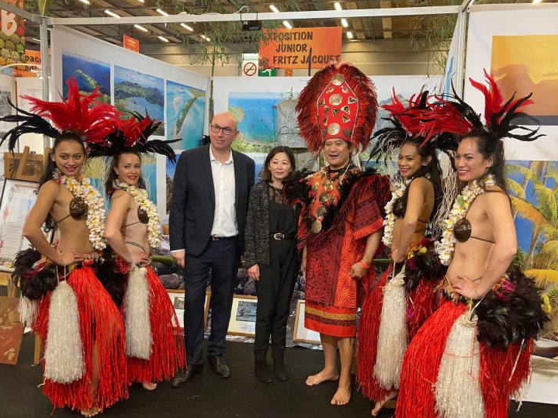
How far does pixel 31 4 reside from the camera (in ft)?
19.7

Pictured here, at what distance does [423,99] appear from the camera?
8.47ft

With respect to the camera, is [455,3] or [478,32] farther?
[455,3]

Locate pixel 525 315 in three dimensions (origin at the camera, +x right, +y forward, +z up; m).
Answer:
(1.07, 1.99, -0.46)

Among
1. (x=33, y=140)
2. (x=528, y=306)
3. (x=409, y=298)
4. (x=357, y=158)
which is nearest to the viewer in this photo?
(x=528, y=306)

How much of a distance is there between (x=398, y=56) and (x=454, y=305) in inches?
418

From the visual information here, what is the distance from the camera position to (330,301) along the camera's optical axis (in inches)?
111

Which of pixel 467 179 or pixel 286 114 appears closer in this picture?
pixel 467 179

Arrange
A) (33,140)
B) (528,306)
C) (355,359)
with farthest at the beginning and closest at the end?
(33,140) > (355,359) > (528,306)

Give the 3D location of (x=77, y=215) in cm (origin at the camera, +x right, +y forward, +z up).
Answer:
(-116, 264, -4)

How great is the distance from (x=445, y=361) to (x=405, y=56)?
10855 mm

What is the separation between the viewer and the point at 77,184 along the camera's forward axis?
268cm

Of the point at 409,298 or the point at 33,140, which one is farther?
the point at 33,140

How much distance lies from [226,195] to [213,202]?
0.10 metres

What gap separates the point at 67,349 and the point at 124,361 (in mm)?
368

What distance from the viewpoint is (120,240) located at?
272 cm

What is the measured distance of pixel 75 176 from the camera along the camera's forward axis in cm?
272

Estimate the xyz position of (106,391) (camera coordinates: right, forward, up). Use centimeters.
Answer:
(-101, 268, -107)

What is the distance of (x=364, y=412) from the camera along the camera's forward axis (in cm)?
276

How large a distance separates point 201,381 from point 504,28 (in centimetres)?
304

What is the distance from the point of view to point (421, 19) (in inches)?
288

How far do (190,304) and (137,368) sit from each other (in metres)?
0.52

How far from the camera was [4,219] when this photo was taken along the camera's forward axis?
11.9ft
